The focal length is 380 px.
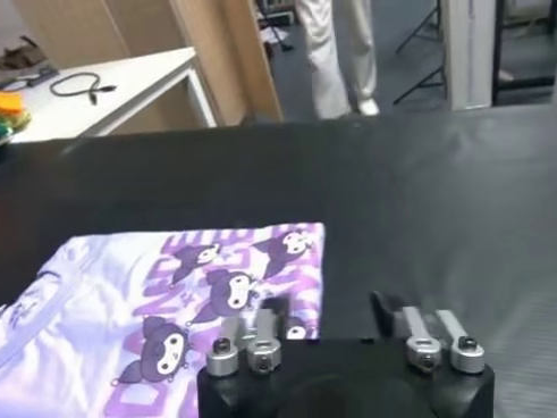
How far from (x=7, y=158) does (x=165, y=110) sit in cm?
169.4

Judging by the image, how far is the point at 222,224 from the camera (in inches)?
16.27

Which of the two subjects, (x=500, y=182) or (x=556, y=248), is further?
(x=500, y=182)

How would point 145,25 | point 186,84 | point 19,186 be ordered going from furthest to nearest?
1. point 145,25
2. point 186,84
3. point 19,186

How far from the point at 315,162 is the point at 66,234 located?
32.5 centimetres

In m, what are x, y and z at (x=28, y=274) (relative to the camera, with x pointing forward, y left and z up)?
(0.444, 0.279, -0.074)

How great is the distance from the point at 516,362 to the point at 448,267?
8.5cm

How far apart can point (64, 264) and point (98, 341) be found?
14.2cm

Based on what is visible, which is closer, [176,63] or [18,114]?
[18,114]

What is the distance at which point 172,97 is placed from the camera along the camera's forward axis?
227.2 centimetres

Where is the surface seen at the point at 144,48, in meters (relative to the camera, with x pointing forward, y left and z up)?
(2.166, 0.740, 0.894)

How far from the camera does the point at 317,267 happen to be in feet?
0.915

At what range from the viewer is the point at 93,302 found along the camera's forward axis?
0.314 metres

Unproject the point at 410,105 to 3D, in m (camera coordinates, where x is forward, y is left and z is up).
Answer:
(2.251, -0.817, 0.643)

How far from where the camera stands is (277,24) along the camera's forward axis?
4.937 m

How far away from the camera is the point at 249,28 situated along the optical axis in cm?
211.6

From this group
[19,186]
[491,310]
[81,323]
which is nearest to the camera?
[491,310]

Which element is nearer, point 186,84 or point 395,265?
point 395,265

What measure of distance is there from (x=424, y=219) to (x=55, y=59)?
2.712 meters

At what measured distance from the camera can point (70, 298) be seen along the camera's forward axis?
32.7cm

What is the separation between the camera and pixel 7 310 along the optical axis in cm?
34.0

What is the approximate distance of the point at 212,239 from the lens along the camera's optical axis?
34.3 centimetres

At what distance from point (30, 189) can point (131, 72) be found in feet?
2.122
